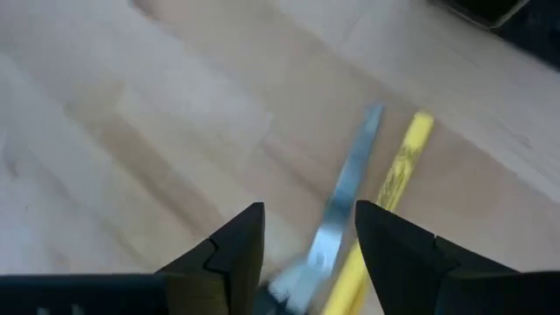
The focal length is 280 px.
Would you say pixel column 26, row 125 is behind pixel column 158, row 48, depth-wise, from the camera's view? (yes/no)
Yes.
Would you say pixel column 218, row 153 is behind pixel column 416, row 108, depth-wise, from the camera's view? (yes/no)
Yes.
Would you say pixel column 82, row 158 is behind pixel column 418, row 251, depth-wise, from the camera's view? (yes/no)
Yes.
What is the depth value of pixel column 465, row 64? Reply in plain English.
In camera coordinates, pixel column 465, row 64 has a depth of 13.5 cm.
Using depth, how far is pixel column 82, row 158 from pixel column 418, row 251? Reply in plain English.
The Euclidean distance from pixel column 82, row 158 to pixel column 418, row 251 measures 22.7 cm.
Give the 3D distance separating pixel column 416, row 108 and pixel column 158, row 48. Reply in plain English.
Straight-line distance, pixel column 416, row 108 to pixel column 158, row 48: 15.9 cm.
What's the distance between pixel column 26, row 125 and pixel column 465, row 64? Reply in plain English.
A straight line from pixel column 26, row 125 to pixel column 465, row 64 would be 30.1 cm long.
